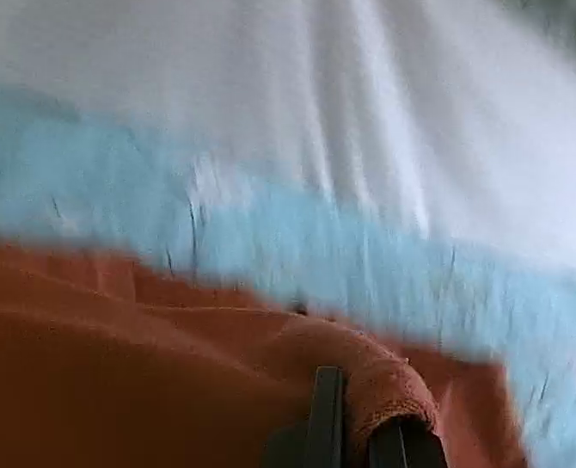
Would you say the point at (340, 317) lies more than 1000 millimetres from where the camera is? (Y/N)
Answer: N
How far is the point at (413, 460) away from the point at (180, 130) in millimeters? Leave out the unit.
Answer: 399
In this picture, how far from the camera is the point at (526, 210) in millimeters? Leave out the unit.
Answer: 578
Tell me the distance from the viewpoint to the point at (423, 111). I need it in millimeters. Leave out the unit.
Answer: 482
